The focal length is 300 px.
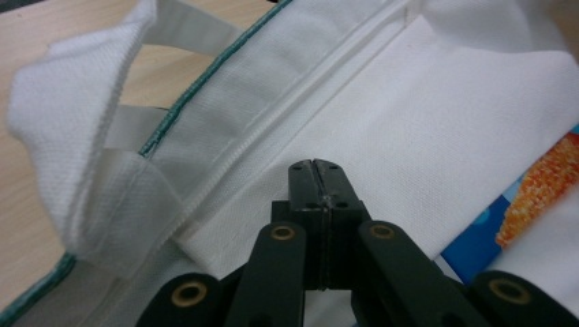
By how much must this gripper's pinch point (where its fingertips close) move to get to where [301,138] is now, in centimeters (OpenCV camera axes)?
(-0.3, -2.1, 4.7)

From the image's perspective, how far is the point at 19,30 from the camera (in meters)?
0.248

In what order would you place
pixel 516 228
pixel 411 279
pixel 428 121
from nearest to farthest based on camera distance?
1. pixel 411 279
2. pixel 516 228
3. pixel 428 121

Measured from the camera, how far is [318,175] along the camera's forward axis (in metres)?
0.107

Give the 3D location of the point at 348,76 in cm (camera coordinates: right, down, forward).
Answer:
(3.4, -5.0, 17.0)

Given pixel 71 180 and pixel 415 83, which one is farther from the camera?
pixel 415 83

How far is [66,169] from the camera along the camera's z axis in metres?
0.076

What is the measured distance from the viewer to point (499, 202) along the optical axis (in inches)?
5.09

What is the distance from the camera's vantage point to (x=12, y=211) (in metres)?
0.183

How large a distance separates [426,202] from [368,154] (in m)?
0.037

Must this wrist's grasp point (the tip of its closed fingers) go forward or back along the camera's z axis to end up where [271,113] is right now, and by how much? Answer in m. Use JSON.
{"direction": "forward", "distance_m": 0.041}

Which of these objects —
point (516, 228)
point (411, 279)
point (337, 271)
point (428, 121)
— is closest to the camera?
point (411, 279)

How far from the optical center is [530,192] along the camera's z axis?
131mm

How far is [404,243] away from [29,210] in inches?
8.78

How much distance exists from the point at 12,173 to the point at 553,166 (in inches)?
12.12

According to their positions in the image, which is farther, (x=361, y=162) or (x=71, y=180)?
(x=361, y=162)

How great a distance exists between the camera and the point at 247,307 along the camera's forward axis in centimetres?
5.1

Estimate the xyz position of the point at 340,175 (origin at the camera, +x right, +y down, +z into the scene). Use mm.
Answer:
(18, 4, 102)

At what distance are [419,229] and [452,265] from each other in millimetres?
28

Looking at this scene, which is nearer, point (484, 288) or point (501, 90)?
point (484, 288)

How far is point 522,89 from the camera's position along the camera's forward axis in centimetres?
15.4

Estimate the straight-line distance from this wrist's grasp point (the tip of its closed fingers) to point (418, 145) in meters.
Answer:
0.063

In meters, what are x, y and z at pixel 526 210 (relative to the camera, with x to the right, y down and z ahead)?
(0.104, 0.021, 0.129)

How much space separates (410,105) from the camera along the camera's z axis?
161 mm

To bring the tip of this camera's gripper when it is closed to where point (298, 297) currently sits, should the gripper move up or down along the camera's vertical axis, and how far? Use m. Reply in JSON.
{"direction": "down", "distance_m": 0.017}

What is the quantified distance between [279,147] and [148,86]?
14.1cm

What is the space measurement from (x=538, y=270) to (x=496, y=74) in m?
0.109
